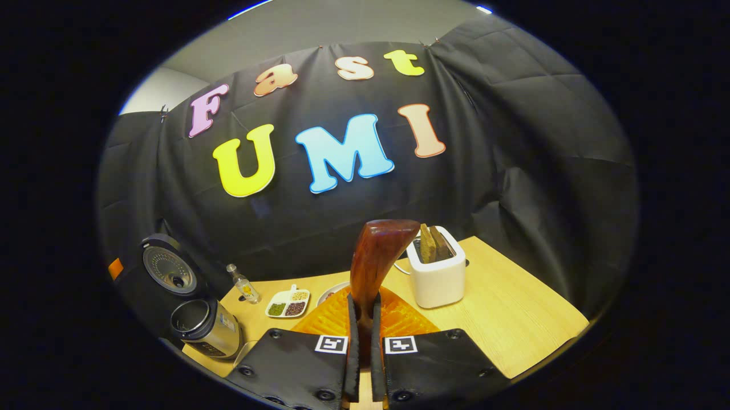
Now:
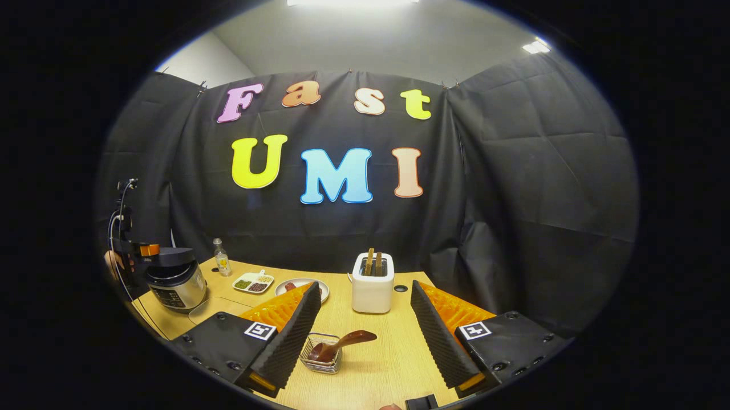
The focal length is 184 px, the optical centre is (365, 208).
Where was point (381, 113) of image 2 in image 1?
[371, 76]
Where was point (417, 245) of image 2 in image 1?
[455, 207]
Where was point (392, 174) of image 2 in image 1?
[407, 134]
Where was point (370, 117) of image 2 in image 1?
[362, 82]
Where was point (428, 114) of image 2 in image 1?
[420, 69]
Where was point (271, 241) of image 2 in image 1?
[294, 247]
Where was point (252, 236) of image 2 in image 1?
[269, 247]
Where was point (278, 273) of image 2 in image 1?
[312, 284]
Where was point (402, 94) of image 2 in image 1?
[386, 56]
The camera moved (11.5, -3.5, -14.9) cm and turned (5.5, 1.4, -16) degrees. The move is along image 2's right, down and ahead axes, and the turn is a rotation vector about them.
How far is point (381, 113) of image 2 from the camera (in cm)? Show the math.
Match in image 1: (371, 76)
Lens distortion: too large to triangulate
Estimated depth ~ 95.2 cm
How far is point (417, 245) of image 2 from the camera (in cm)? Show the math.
Match in image 1: (455, 207)
Lens distortion: too large to triangulate
Estimated depth ~ 100.3 cm
